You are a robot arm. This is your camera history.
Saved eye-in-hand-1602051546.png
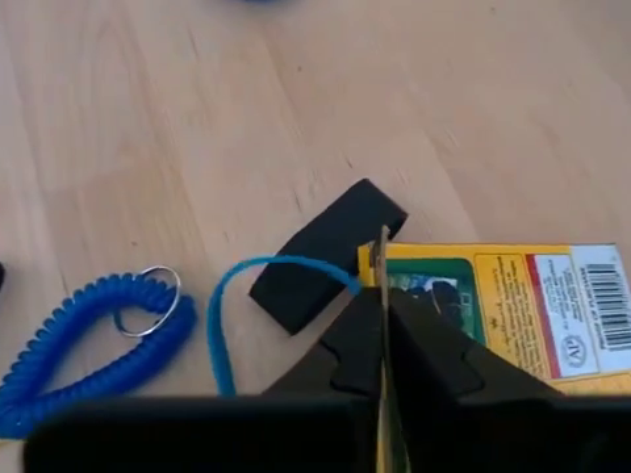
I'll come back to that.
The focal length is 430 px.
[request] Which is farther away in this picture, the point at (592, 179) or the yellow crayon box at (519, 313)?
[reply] The point at (592, 179).
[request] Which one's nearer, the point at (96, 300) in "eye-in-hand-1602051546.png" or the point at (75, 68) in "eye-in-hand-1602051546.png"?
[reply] The point at (96, 300) in "eye-in-hand-1602051546.png".
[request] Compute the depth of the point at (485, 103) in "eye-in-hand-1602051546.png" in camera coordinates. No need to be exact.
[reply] 17 cm.
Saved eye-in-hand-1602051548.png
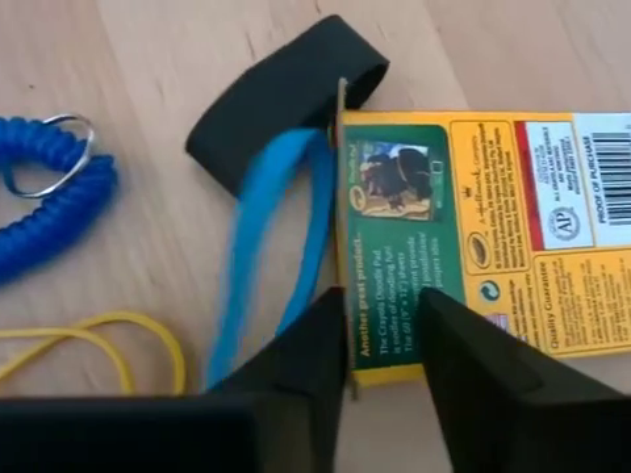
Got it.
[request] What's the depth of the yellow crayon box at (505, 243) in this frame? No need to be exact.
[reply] 11 cm.
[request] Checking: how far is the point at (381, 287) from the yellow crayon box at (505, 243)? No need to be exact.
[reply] 4 cm.
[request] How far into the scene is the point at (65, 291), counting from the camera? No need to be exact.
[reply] 11 cm.
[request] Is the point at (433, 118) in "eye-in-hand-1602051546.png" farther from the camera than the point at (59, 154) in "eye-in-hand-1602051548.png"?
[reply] Yes.
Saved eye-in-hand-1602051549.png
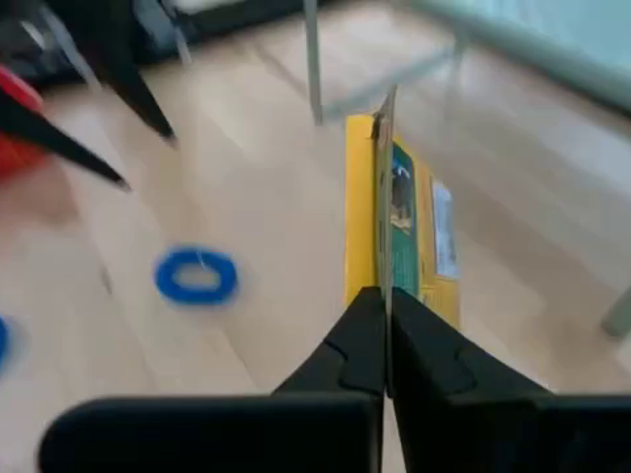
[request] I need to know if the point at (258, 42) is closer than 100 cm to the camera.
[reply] Yes.
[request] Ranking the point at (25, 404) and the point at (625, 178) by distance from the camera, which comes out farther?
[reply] The point at (625, 178).
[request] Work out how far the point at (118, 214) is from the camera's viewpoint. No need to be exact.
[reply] 36 cm.
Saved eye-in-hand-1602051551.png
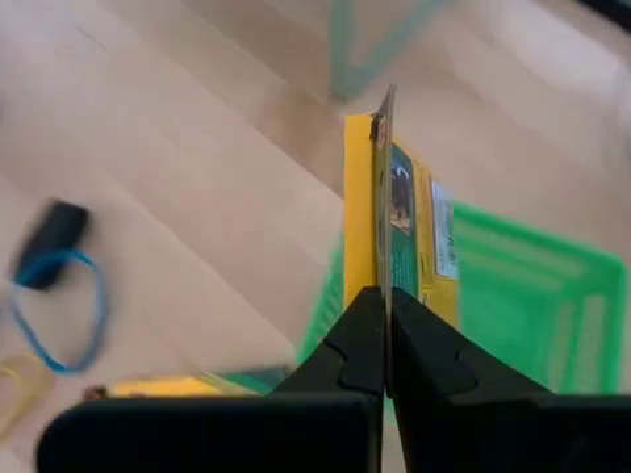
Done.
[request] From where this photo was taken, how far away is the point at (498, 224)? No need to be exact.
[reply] 23 cm.
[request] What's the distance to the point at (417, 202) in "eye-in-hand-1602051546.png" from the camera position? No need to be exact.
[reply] 16 cm.
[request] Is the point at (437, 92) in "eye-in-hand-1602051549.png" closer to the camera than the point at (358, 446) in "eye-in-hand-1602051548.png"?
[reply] No.
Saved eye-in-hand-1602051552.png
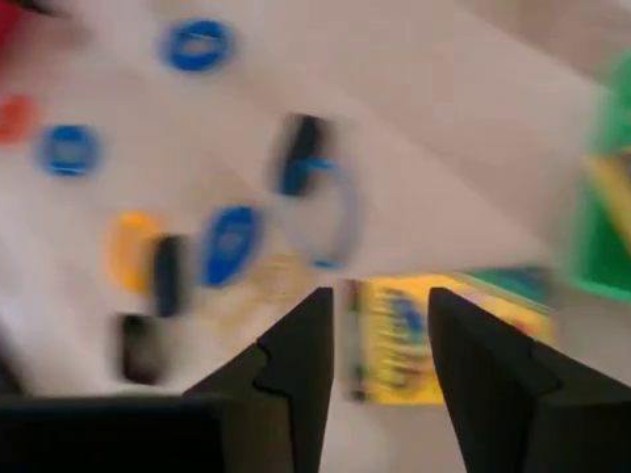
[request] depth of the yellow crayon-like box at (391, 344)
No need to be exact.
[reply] 24 cm.
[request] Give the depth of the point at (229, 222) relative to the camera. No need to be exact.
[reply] 30 cm.
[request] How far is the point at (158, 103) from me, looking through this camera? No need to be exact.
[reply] 36 cm.
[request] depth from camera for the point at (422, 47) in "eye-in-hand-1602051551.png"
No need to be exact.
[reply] 34 cm.
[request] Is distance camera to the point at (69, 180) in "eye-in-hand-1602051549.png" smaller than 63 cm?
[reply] Yes.
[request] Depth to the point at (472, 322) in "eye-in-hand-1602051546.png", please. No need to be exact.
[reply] 13 cm.
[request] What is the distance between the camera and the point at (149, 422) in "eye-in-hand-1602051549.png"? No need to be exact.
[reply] 4 cm.
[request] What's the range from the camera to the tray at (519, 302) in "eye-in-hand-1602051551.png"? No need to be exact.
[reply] 26 cm.
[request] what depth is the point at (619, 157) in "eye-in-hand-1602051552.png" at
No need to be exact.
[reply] 17 cm.
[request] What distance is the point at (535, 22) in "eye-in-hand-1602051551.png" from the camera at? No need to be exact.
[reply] 35 cm.
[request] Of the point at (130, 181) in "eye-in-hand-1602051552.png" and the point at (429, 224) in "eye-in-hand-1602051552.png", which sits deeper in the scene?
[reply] The point at (130, 181) in "eye-in-hand-1602051552.png".
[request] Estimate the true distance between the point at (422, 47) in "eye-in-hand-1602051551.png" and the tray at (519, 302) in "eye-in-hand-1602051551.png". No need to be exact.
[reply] 22 cm.
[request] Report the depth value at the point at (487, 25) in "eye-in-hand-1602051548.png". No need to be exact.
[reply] 13 cm.
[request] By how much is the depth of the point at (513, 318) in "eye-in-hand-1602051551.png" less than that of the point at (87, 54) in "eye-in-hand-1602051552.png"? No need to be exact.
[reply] 14 cm.
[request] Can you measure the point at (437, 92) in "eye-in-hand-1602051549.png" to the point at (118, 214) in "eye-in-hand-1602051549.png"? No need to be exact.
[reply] 33 cm.
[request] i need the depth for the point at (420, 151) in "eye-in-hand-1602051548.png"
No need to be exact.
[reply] 11 cm.
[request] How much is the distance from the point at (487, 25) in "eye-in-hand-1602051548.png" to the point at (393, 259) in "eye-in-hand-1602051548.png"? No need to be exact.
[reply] 9 cm.
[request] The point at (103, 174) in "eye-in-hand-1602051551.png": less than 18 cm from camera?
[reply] No.
